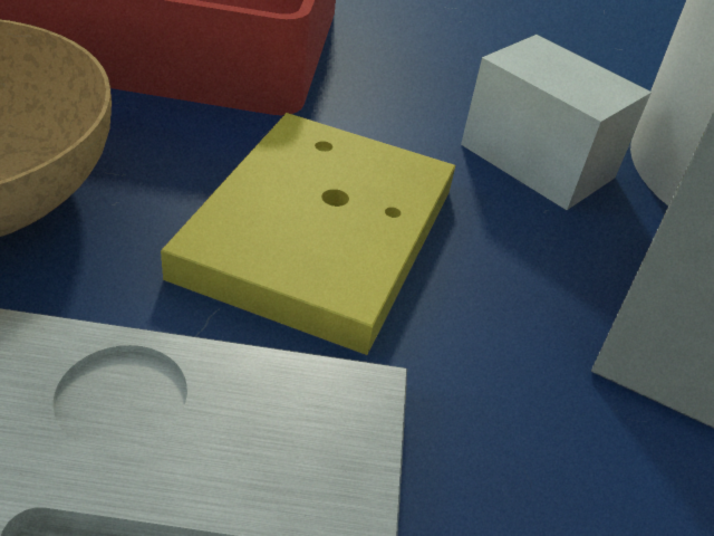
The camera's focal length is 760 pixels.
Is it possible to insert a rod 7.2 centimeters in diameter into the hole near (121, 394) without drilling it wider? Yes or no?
no
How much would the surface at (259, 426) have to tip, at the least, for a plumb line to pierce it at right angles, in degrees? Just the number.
0
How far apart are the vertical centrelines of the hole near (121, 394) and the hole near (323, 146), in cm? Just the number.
14.7
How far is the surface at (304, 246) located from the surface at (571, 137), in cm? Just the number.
12.7
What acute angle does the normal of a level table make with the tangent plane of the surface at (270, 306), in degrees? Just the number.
0
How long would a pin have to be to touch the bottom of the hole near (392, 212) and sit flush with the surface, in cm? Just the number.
0.3
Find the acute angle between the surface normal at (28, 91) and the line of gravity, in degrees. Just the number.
51
